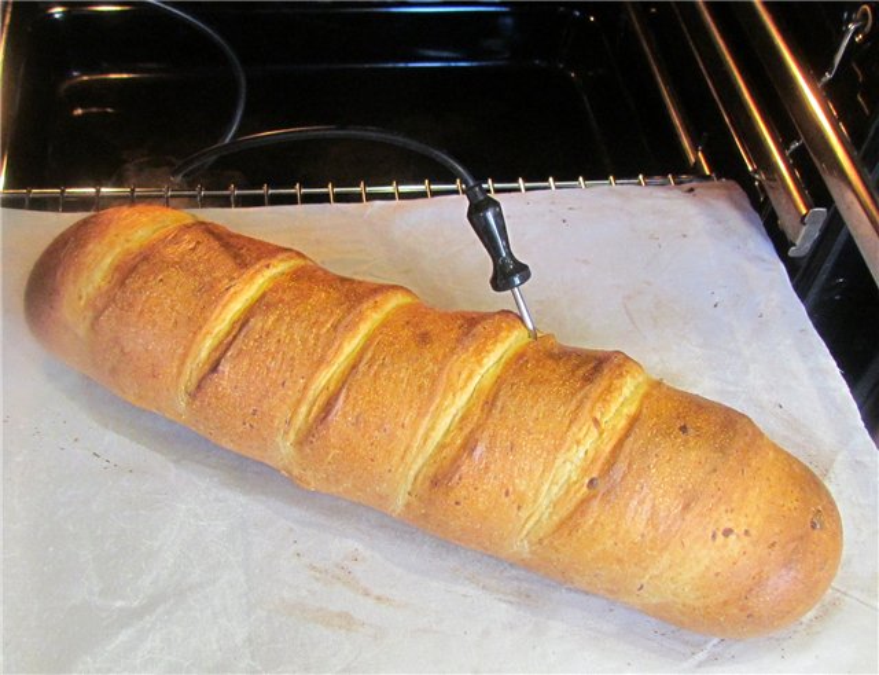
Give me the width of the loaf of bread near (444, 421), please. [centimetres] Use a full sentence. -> The span of the loaf of bread near (444, 421) from edge to edge is 10.3 centimeters.
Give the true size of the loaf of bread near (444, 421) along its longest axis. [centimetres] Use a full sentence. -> The overall length of the loaf of bread near (444, 421) works out to 40.5 centimeters.
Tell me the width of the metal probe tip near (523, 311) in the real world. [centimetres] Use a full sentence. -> Width-wise, the metal probe tip near (523, 311) comes in at 0.4 centimeters.
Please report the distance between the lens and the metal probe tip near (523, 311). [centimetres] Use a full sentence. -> The camera's distance to the metal probe tip near (523, 311) comes out to 63.6 centimeters.
